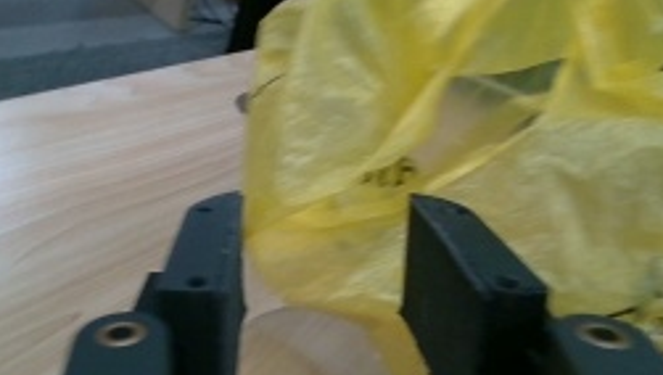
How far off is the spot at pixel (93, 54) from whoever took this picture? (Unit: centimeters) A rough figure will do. About 170 cm
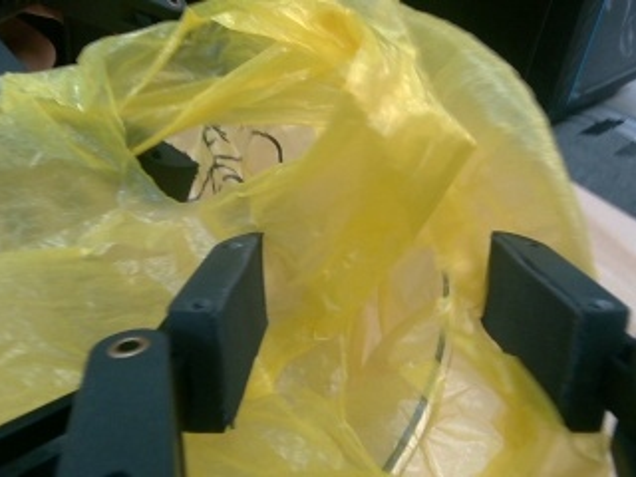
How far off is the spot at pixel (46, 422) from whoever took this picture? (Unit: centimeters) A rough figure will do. About 6 cm
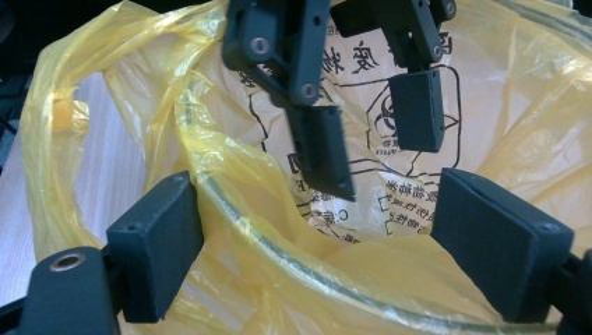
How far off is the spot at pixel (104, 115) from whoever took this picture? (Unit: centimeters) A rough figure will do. About 31 cm
